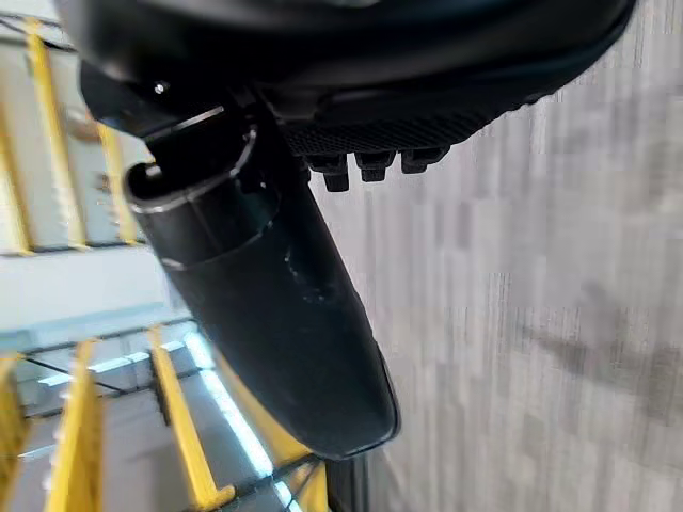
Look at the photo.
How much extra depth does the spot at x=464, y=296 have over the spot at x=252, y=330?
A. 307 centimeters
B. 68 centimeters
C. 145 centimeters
B
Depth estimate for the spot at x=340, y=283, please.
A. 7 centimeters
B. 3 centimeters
A
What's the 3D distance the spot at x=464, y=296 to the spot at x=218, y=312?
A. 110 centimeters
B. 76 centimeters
B
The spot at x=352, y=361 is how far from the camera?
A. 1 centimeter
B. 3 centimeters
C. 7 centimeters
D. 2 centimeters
C
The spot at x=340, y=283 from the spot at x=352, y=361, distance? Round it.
2 centimeters
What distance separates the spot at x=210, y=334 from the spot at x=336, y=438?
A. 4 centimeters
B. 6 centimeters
A
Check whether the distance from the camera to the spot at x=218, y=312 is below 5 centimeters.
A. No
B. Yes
A
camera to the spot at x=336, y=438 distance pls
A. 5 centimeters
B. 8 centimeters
B
